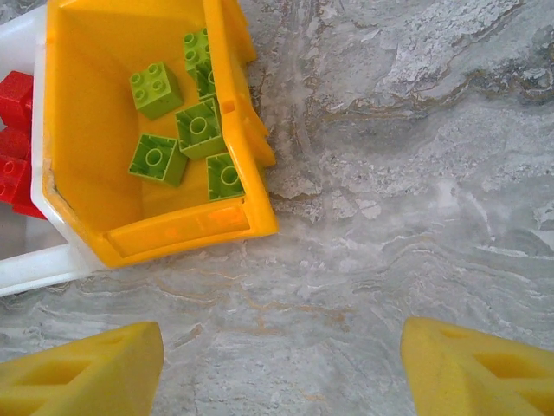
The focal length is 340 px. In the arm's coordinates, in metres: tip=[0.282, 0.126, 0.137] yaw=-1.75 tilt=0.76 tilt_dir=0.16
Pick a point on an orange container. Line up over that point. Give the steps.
Orange container: at (186, 226)
Where the gripper would land: (343, 316)
Error right in the image ≈ -0.084 m
Error up in the image ≈ 0.053 m
Image right, in the arm's axes = (cos(yaw), sin(yaw)) = (cos(-1.75), sin(-1.75)) = (-0.178, -0.984)
Image up, in the arm's axes = (-sin(yaw), cos(yaw)) = (0.984, -0.178)
Move = error right × image right + error up × image up = -0.084 × (-0.178, -0.984) + 0.053 × (0.984, -0.178) = (0.067, 0.073) m
Target = tip + move = (0.282, 0.126) + (0.067, 0.073) = (0.349, 0.199) m
Distance to move = √(0.067² + 0.073²) = 0.099 m
Lined up before moving (within 0.02 m)? 0.099 ≥ 0.02, so no
